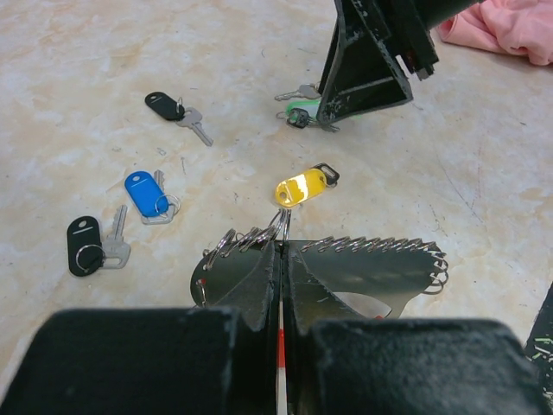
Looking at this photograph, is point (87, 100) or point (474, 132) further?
point (474, 132)

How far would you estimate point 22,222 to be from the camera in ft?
0.802

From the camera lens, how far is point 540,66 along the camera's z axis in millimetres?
451

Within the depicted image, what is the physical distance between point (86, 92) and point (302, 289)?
0.336m

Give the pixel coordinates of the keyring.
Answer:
[371,249]

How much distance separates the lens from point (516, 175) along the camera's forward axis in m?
0.328

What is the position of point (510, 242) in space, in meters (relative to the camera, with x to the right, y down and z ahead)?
(0.194, 0.029, 0.282)

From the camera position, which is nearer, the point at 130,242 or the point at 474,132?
the point at 130,242

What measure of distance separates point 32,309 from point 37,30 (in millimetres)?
331

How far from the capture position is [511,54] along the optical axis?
444 mm

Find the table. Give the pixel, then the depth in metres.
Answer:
(459,173), 0.321 metres

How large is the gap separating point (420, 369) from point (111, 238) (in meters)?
0.253

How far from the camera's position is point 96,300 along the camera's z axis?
0.721ft

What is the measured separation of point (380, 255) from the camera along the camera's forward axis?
0.178 metres

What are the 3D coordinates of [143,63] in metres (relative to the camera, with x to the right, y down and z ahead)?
(-0.149, -0.156, 0.363)

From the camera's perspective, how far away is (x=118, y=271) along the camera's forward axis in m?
0.232

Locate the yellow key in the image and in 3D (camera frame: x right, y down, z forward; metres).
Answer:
[301, 188], at (0.017, -0.016, 0.278)

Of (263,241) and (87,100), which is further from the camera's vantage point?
(87,100)

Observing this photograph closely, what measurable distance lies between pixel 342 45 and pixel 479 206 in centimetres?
19.0

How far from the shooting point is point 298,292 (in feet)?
0.294
